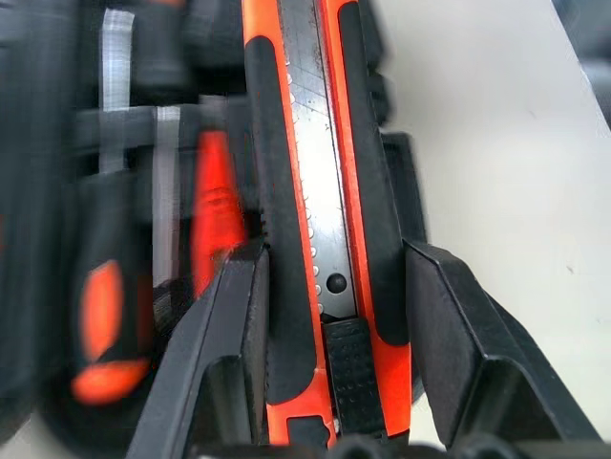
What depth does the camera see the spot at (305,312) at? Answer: Looks like 0.098 metres.
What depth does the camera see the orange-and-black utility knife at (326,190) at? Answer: Looks like 0.108 metres.
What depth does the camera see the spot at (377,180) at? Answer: Looks like 0.106 metres.
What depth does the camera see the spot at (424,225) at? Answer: Looks like 0.123 metres.
